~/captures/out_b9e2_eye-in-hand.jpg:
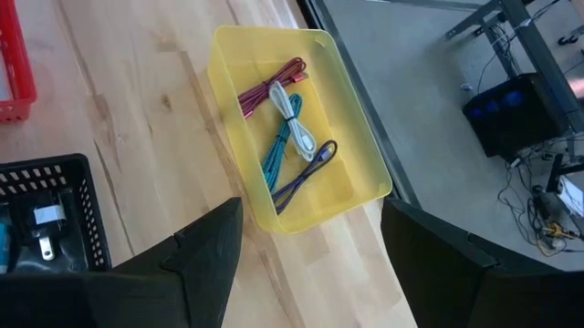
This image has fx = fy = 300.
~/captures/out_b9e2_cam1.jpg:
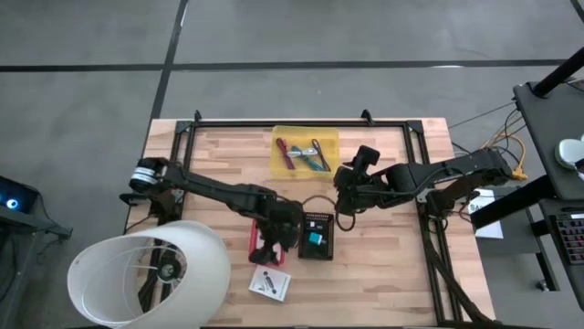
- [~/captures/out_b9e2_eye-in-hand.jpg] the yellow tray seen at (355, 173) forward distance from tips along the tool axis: 32.8 cm
